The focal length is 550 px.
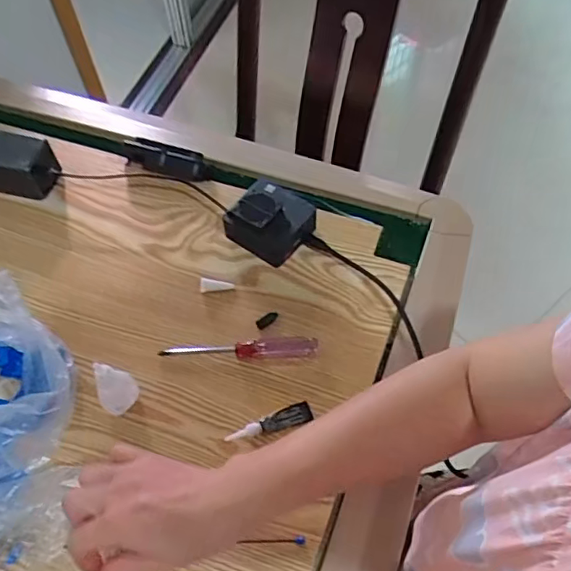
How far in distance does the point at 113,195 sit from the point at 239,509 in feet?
1.385

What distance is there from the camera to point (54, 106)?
0.747m

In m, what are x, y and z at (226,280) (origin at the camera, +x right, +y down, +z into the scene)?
(-0.061, -0.003, 0.575)

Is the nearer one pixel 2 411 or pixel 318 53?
pixel 2 411

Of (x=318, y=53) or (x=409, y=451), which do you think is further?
(x=318, y=53)

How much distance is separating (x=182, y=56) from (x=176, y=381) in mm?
1786

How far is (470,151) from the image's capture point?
1461 mm

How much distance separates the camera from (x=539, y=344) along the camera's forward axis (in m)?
0.387

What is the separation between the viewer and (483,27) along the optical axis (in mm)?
1104

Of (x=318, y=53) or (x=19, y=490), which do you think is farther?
(x=318, y=53)

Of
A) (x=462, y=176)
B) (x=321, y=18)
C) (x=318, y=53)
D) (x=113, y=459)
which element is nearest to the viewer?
(x=113, y=459)

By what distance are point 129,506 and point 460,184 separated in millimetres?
1416

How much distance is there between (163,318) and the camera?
1.819 feet

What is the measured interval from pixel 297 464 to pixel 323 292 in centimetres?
23.2

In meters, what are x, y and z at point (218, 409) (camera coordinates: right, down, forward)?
(-0.063, 0.116, 0.499)

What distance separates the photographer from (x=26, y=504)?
416mm

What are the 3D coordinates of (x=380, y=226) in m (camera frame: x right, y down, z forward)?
(0.106, -0.063, 0.623)

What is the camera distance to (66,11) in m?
1.314

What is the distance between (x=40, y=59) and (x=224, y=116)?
670 mm

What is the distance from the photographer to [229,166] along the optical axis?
68.1 centimetres

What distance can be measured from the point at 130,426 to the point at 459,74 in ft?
3.537

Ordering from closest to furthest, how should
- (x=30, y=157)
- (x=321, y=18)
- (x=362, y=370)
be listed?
1. (x=362, y=370)
2. (x=30, y=157)
3. (x=321, y=18)

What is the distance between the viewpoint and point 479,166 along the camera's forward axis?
1509 millimetres
